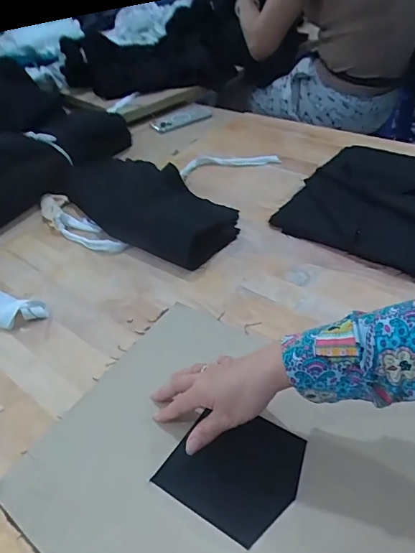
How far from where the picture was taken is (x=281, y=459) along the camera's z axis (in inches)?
16.94

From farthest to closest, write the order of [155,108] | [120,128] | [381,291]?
[155,108] > [120,128] > [381,291]

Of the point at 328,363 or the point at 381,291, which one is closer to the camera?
the point at 328,363

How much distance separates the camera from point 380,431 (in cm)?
44.4

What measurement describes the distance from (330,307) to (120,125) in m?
0.758

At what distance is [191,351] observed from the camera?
54.9cm

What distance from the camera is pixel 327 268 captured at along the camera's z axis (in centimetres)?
65.3

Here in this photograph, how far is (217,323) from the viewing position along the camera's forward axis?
58.1cm

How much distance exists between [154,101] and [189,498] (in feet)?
3.598

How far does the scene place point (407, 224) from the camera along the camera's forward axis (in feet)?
2.228

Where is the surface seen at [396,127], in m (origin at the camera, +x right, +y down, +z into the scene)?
(1.088, -0.857, 2.542)

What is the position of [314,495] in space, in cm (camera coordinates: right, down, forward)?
(9.7, 19.9, 40.2)

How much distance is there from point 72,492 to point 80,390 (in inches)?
4.73

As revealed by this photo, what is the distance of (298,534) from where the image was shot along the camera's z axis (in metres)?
0.377

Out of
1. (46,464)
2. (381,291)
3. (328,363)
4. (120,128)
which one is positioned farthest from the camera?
(120,128)

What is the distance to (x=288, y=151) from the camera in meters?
0.962

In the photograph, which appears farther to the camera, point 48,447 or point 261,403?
point 48,447

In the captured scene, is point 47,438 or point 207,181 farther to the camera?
point 207,181

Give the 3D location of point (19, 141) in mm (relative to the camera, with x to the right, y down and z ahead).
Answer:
(-400, -285, 937)

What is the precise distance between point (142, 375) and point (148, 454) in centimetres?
10.5

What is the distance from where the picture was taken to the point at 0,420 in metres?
0.501

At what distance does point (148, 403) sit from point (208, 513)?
13.7 cm

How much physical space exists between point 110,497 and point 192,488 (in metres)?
0.080
